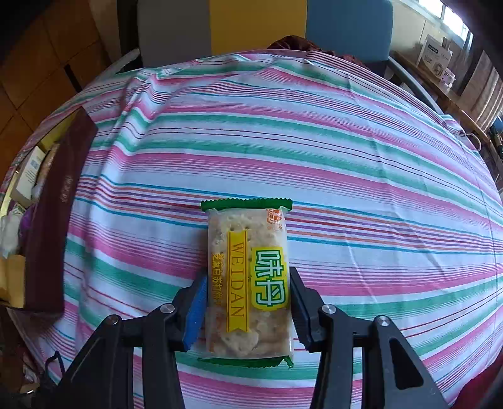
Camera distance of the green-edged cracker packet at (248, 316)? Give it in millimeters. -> about 95 mm
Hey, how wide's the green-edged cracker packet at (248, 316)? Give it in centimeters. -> about 4.6 cm
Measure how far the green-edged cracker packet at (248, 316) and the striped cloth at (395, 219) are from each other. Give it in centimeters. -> about 15.8 cm
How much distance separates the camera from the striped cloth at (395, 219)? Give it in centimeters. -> about 14.5 cm
